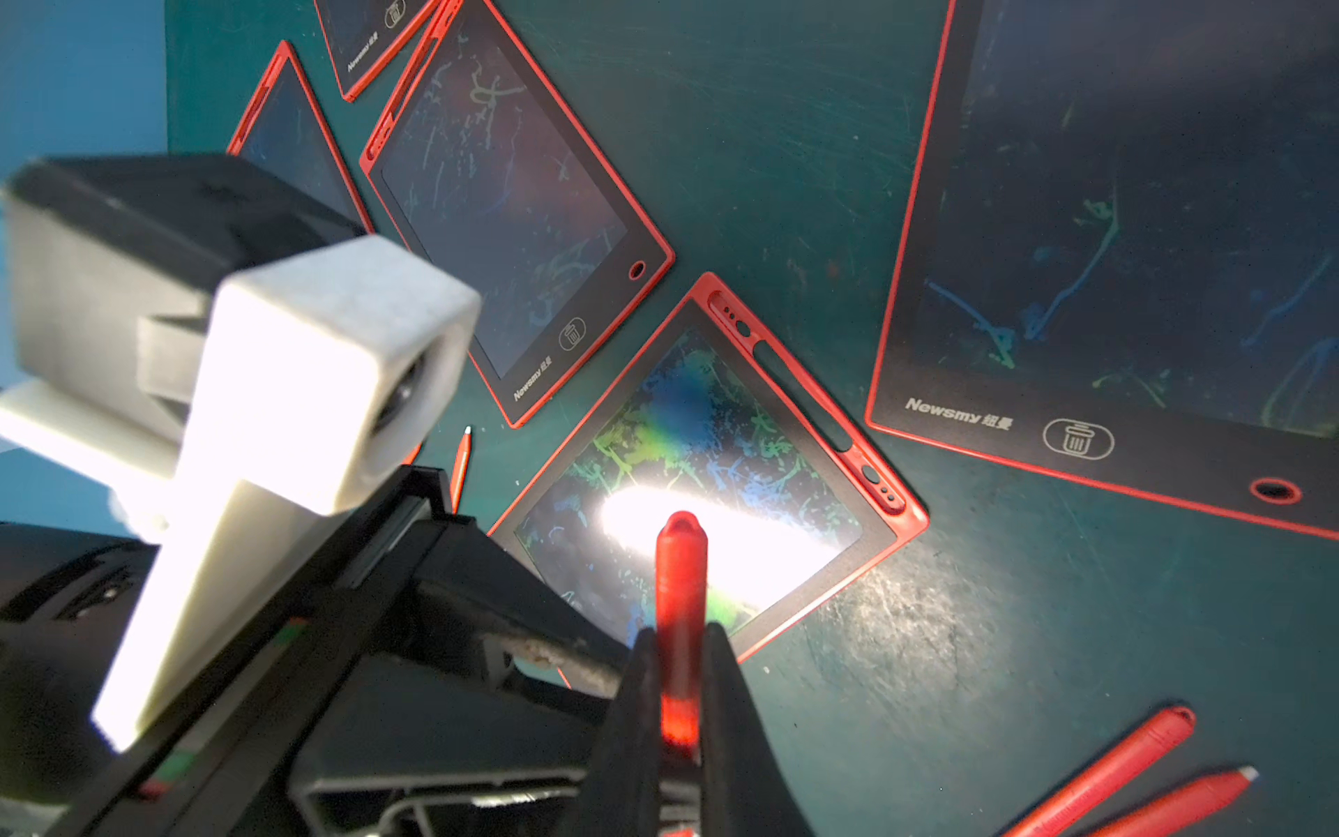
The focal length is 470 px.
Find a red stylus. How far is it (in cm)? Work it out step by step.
Pixel: (681, 545)
Endpoints: (676, 751), (682, 511)
Size in pixels = sqrt((682 - 676)^2 + (751 - 511)^2) = 240 px
True size ≈ 4.7 cm
Depth = focal length * true size / size in pixels = 470 * 4.7 / 240 = 9.2 cm
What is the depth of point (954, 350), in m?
0.190
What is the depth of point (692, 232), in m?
0.235
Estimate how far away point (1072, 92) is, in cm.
16.8
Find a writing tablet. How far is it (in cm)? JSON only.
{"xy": [504, 196], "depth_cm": 28.3}
